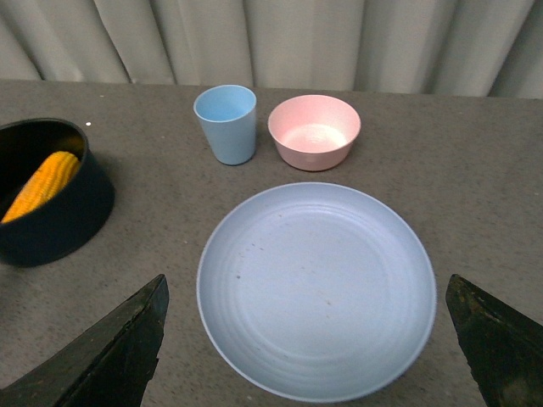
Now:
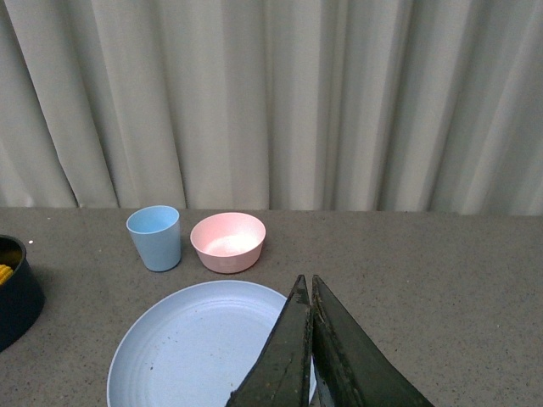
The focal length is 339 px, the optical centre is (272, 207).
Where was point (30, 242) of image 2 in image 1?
[88, 124]
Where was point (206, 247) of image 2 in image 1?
[284, 136]
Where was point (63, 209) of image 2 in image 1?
[115, 85]
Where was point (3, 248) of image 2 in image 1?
[61, 133]
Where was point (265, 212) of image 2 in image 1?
[350, 94]
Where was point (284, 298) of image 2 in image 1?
[385, 207]
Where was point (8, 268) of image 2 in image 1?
[71, 156]
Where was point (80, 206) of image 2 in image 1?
[133, 82]
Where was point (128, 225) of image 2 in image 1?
[196, 111]
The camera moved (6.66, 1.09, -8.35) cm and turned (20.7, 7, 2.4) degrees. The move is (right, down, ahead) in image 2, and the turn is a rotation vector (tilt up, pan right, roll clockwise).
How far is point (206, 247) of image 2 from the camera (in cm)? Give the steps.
In image 1: (284, 136)
Lens distortion: small
Corrected for the turn = (284, 136) rotated by (-20.7, -7, -2.4) degrees = (242, 260)
Parallax in x = 242 - 206 = 36 px
Pixels from centre = 242 - 272 = -30 px
Depth = (focal length · move right - pixels from centre · move ahead) / parallax = (339 · 6.66 - (-30) · (-8.35)) / 36 = (2257.74 - 250.5) / 36 = 2007.24 / 36 = 55.8 cm
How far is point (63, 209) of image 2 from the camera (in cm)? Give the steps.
In image 1: (115, 85)
Lens distortion: small
Corrected for the turn = (115, 85) rotated by (-20.7, -7, -2.4) degrees = (70, 216)
Parallax in x = 70 - 63 = 7 px, too small to triangulate
Depth ≈ 69.7 cm
